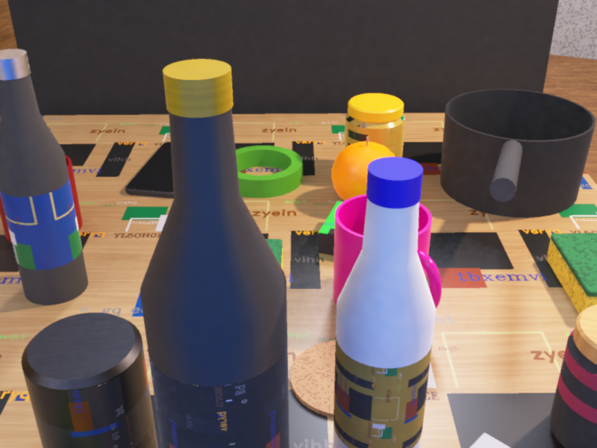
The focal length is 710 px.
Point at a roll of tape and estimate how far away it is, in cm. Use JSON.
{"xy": [272, 181], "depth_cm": 84.6}
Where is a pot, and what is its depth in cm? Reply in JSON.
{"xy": [540, 160], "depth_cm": 77.1}
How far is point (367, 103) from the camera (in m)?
0.856
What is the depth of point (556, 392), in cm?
51.5
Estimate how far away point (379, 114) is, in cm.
83.3
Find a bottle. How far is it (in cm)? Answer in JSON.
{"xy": [384, 319], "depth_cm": 40.6}
